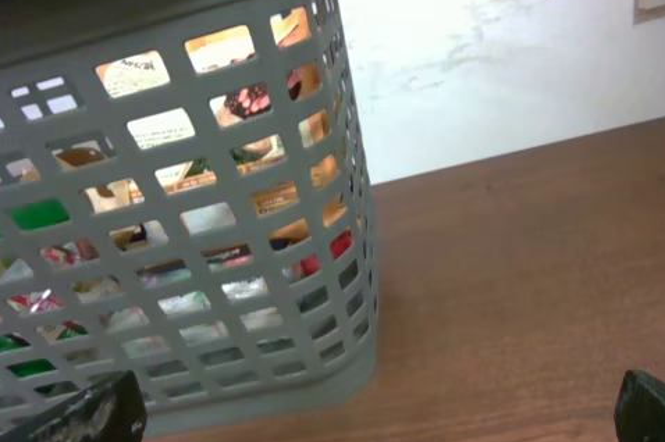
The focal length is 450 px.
### The grey container at pixel (x=32, y=31): offset from the fingertips, in the hand frame, in cm? Just the number. Count right and up and forward as positive.
[-13.3, 6.9, 11.0]

